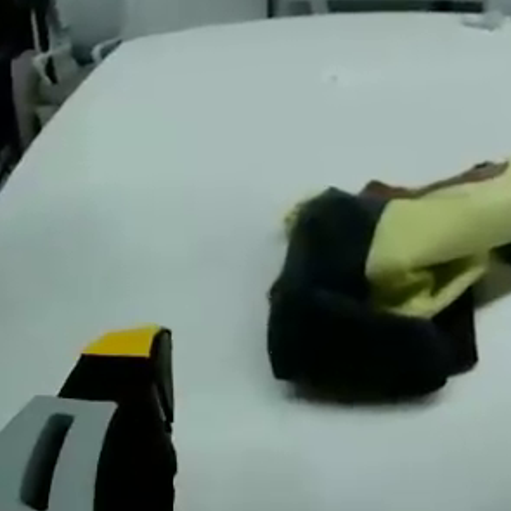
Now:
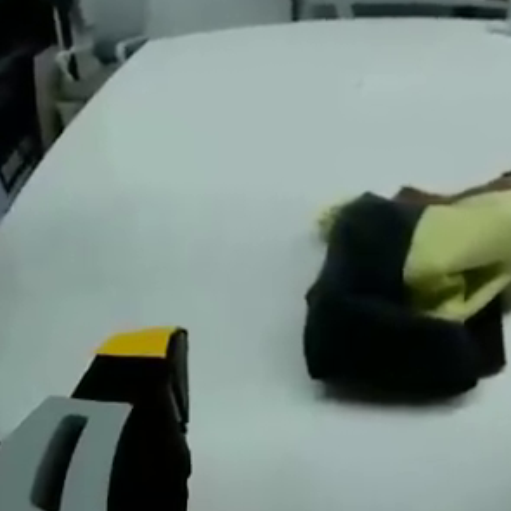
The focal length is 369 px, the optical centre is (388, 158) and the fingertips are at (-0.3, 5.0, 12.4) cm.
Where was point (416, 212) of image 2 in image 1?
[379, 206]
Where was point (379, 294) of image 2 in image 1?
[340, 291]
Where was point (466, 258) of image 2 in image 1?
[433, 253]
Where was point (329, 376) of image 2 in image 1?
[293, 376]
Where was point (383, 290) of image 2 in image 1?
[344, 286]
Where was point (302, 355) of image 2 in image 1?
[266, 354]
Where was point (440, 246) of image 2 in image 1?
[405, 241]
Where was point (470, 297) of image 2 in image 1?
[438, 292]
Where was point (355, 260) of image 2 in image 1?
[317, 257]
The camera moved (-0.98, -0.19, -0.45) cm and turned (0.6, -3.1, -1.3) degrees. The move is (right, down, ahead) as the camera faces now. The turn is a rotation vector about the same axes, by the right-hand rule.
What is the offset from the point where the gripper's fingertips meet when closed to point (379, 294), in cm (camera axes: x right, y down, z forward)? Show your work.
Same point in image 1: (340, 291)
Lens distortion: too large to triangulate
Depth by eye ~ 17.1 cm
Right of the camera ~ -0.4 cm
Down from the camera ~ 6.6 cm
Offset = (right, down, depth) - fingertips = (-0.4, 6.6, 17.1) - (-0.3, 5.0, 12.4) = (-0.1, 1.6, 4.7) cm
Between the fingers? no
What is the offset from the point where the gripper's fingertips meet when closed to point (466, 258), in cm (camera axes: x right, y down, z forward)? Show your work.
Same point in image 1: (433, 253)
Lens distortion: too large to triangulate
Depth by eye ~ 18.9 cm
Right of the camera ~ 4.2 cm
Down from the camera ~ 5.4 cm
Offset = (right, down, depth) - fingertips = (4.2, 5.4, 18.9) - (-0.3, 5.0, 12.4) = (4.5, 0.4, 6.5) cm
Between the fingers? no
